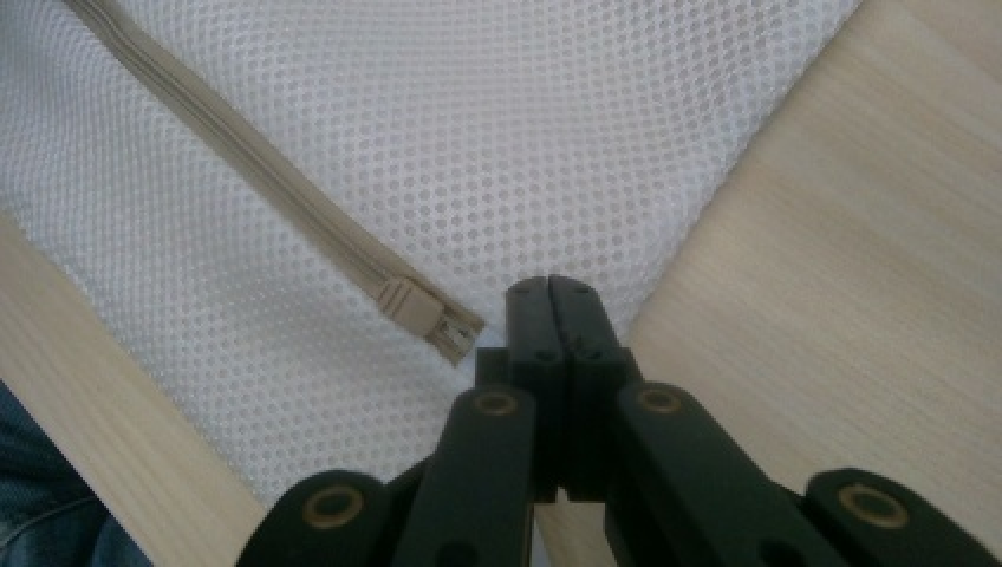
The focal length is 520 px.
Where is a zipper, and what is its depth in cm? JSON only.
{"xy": [414, 303], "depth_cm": 13.3}
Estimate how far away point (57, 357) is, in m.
0.159
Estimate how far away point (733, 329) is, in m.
0.128
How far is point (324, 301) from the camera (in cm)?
13.7
